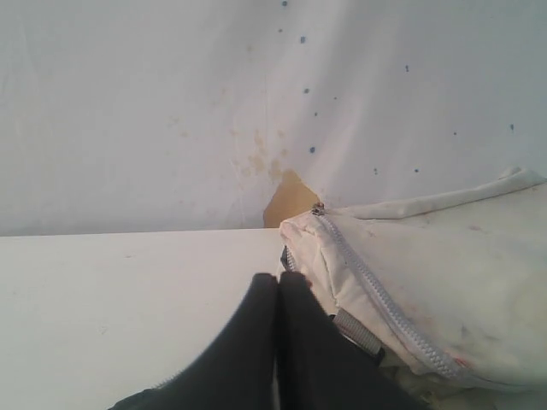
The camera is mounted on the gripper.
Tell me the distance from the camera to the spot at pixel (140, 172).
(a) 0.444 metres (b) 1.385 metres (c) 0.785 metres (d) 2.445 metres
-> (c) 0.785 metres
Tell me the distance from the camera to the spot at pixel (102, 262).
(a) 0.675 metres (b) 2.510 metres (c) 1.301 metres (d) 4.841 metres
-> (a) 0.675 metres
Tell me the distance from the camera to the spot at pixel (402, 313).
(a) 0.317 metres (b) 2.229 metres (c) 0.607 metres (d) 1.163 metres
-> (a) 0.317 metres
Tell me the distance from the camera to the spot at pixel (495, 278).
(a) 0.174 metres (b) 0.358 metres
-> (b) 0.358 metres
Tell me the distance from the camera to the spot at pixel (257, 391).
(a) 0.064 metres (b) 0.044 metres
-> (a) 0.064 metres
